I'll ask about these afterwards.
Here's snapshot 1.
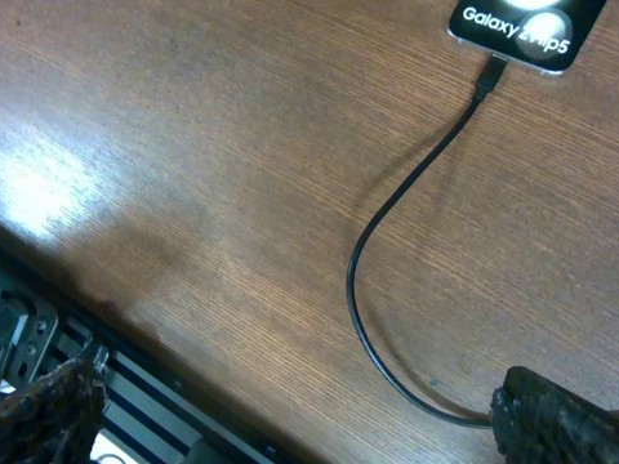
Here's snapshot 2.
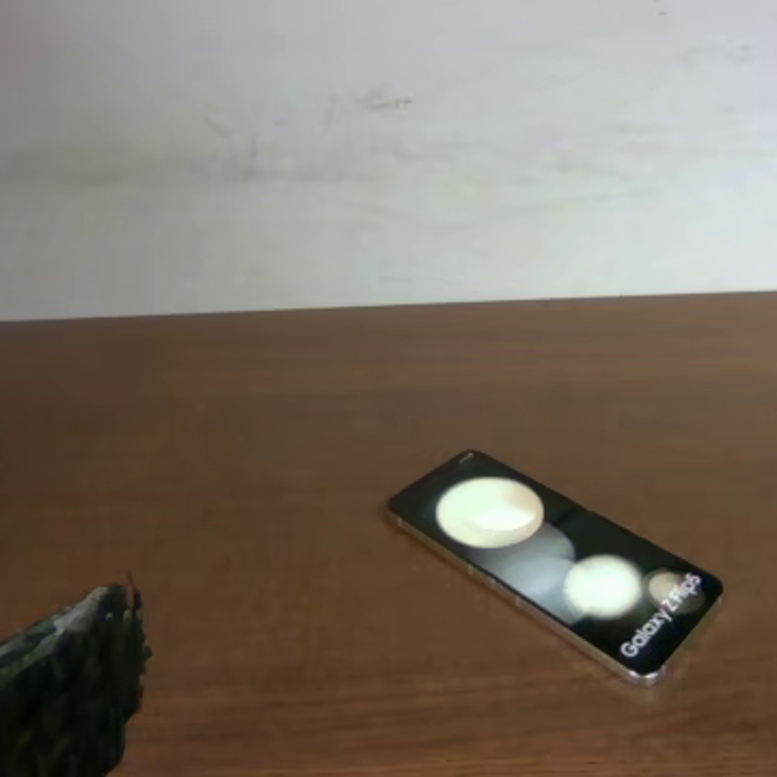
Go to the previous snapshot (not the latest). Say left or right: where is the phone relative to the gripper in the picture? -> Right.
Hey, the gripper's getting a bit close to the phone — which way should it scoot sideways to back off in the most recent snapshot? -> Left.
